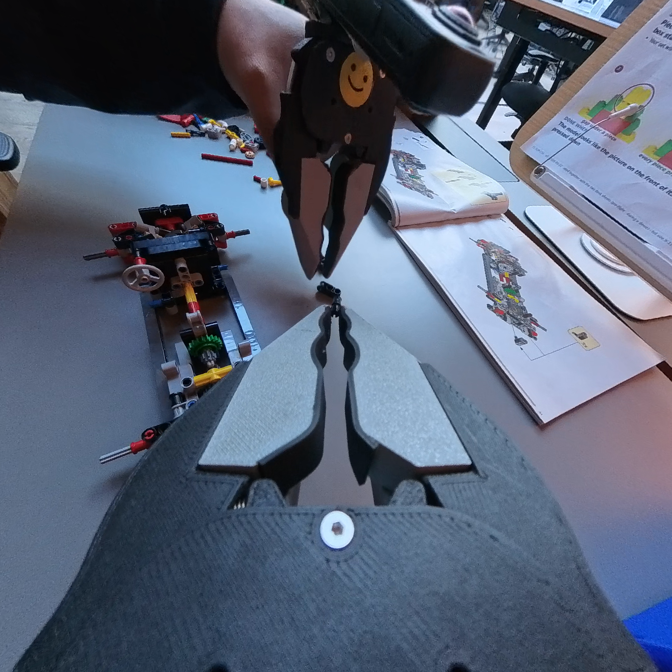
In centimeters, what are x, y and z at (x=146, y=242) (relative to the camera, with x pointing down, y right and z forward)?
(-6.7, -13.6, 20.2)

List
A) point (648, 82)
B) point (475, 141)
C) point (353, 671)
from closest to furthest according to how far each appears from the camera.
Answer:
point (353, 671)
point (648, 82)
point (475, 141)

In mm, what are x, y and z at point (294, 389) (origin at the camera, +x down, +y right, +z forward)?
(16, -13, 85)

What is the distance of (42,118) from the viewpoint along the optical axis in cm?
34.6

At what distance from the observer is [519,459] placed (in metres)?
0.07

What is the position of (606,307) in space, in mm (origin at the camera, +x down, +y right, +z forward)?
(-36, 334, 348)

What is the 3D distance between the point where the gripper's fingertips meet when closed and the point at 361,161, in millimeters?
137

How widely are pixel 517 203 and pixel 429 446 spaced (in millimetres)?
531

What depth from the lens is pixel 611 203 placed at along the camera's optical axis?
1.004 ft

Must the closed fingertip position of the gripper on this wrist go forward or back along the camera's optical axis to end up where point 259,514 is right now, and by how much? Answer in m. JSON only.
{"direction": "back", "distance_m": 0.101}

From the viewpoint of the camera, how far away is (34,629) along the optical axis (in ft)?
0.42

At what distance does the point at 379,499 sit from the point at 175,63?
330mm

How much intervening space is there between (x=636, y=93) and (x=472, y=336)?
319 millimetres

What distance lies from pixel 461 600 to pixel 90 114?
0.58m

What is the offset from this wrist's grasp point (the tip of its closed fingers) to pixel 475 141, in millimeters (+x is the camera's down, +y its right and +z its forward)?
(-382, 285, 423)

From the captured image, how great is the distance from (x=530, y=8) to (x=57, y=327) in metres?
2.40

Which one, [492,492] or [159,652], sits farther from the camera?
[492,492]

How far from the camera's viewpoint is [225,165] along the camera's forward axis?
36.3 cm

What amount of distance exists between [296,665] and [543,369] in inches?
11.99

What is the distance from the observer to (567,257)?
391mm

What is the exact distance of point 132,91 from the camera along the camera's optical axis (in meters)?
0.22

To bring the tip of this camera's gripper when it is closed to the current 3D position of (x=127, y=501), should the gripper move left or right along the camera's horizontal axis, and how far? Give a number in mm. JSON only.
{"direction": "left", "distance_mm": 42}

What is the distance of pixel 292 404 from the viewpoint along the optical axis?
79 millimetres

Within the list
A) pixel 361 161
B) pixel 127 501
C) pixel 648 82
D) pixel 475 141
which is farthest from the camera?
pixel 475 141

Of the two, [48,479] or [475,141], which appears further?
[475,141]

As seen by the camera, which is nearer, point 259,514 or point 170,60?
point 259,514

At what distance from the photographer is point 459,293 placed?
0.993ft
